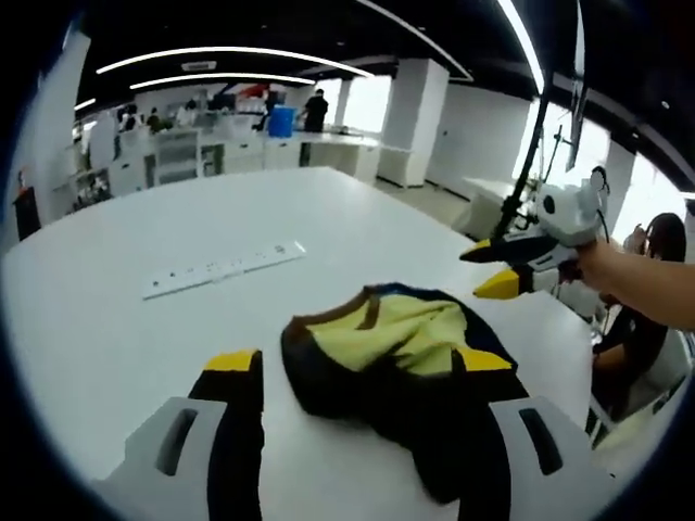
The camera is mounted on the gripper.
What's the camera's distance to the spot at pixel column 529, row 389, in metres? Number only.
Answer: 0.22
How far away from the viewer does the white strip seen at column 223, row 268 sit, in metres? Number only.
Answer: 0.32
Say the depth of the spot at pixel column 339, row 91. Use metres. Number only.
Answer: 5.13
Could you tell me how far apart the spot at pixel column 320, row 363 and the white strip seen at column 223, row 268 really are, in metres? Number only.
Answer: 0.23
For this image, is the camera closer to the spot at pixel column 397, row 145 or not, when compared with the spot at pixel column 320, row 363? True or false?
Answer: False
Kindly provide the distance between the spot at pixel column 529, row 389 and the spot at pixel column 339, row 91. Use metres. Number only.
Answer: 6.80
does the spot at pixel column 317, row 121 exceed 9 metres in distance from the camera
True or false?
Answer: False
